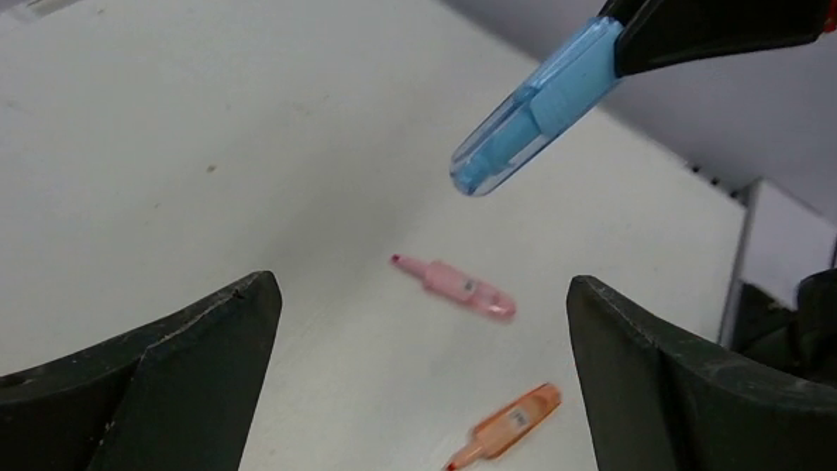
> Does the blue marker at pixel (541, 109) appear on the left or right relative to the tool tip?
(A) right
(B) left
A
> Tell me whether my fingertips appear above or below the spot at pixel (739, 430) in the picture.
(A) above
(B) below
A
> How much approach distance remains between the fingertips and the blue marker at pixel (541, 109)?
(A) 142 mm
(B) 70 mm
B
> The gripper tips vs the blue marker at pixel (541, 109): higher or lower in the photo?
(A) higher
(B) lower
B
